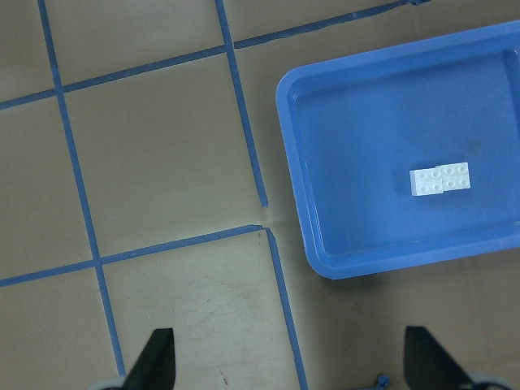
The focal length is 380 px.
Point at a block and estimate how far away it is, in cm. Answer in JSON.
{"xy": [426, 180], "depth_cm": 46.3}
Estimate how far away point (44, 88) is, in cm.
51.8
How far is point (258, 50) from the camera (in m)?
0.497
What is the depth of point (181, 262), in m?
0.508
